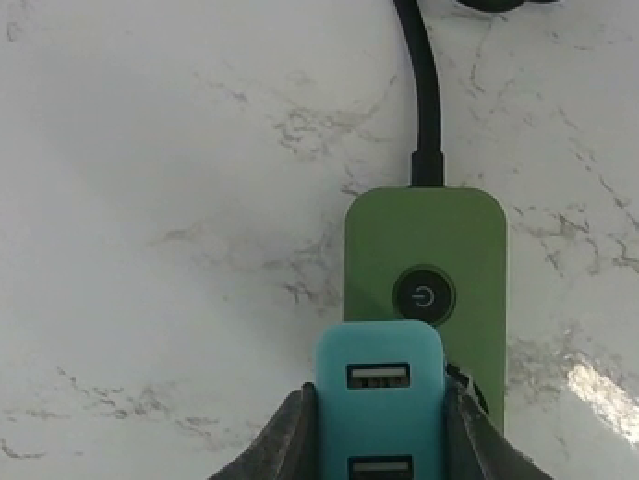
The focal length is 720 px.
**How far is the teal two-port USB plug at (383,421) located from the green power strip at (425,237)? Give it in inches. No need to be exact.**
3 in

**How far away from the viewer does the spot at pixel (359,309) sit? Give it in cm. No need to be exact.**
20 cm

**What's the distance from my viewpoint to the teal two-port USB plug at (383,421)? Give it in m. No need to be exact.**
0.13 m

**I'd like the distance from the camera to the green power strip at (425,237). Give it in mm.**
200 mm

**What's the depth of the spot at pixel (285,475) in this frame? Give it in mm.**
99 mm

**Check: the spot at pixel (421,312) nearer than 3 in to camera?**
No

